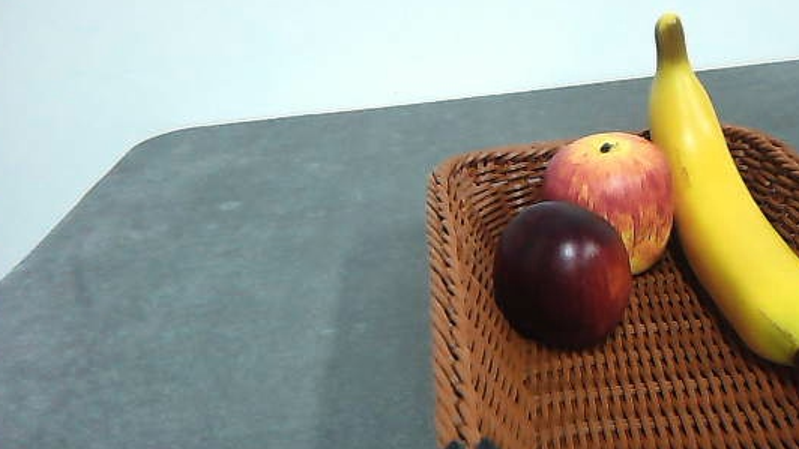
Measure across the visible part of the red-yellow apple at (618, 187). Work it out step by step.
Physical size ≈ 7.1 cm
Opposite edges: (567, 144), (670, 231)
Apparent size = sqrt((670 - 567)^2 + (231 - 144)^2) = 135 px
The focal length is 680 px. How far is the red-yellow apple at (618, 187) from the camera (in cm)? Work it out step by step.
Distance from the camera = focal length * physical size / apparent size = 680 * 7.1 / 135 = 35.8 cm
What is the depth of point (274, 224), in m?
0.49
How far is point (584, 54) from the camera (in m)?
0.71
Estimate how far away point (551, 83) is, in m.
0.72
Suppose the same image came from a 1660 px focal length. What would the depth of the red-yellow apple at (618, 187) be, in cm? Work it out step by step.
Distance from the camera = focal length * physical size / apparent size = 1660 * 7.1 / 135 = 87.3 cm
